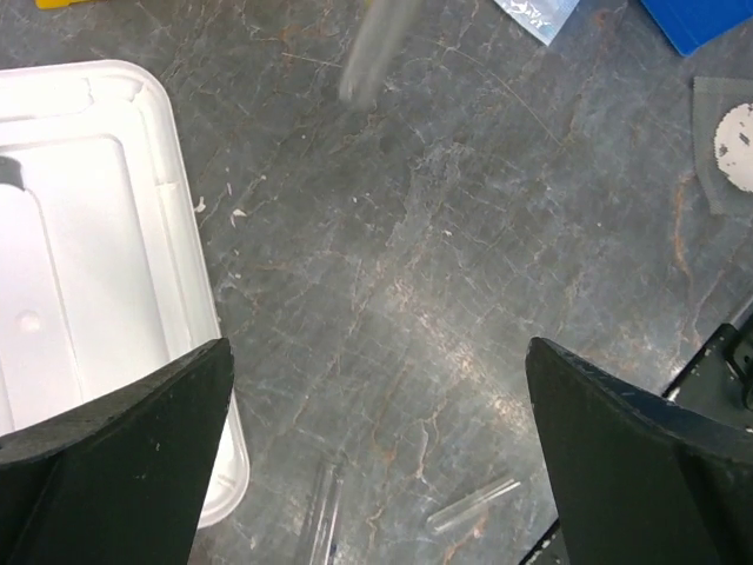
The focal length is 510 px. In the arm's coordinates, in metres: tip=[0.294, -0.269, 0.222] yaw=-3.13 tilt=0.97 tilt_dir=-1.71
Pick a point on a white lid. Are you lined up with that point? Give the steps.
White lid: at (46, 300)
Spot straight below the gripper: (315, 331)
Error right in the picture ≈ -0.166 m
Error up in the picture ≈ 0.020 m
Picture right, in the arm's axes = (cos(yaw), sin(yaw)) = (cos(-3.13), sin(-3.13)) = (-1.000, -0.012)
Picture up, in the arm's axes = (-sin(yaw), cos(yaw)) = (0.012, -1.000)
Move = error right × picture right + error up × picture up = -0.166 × (-1.000, -0.012) + 0.020 × (0.012, -1.000) = (0.166, -0.018) m
Target = tip + move = (0.294, -0.269) + (0.166, -0.018) = (0.460, -0.287) m
Distance to move = √(0.166² + (-0.018)²) = 0.167 m
Lined up (within 0.02 m)? 0.167 ≥ 0.02, so no
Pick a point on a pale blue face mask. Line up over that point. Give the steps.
Pale blue face mask: at (541, 22)
Spot straight below the gripper: (315, 331)
Error right in the picture ≈ 0.176 m
Error up in the picture ≈ 0.242 m
Picture right, in the arm's axes = (cos(yaw), sin(yaw)) = (cos(-3.13), sin(-3.13)) = (-1.000, -0.012)
Picture up, in the arm's axes = (-sin(yaw), cos(yaw)) = (0.012, -1.000)
Move = error right × picture right + error up × picture up = 0.176 × (-1.000, -0.012) + 0.242 × (0.012, -1.000) = (-0.173, -0.244) m
Target = tip + move = (0.294, -0.269) + (-0.173, -0.244) = (0.121, -0.513) m
Distance to move = √((-0.173)² + (-0.244)²) = 0.299 m
Already lined up (within 0.02 m)? 0.299 ≥ 0.02, so no
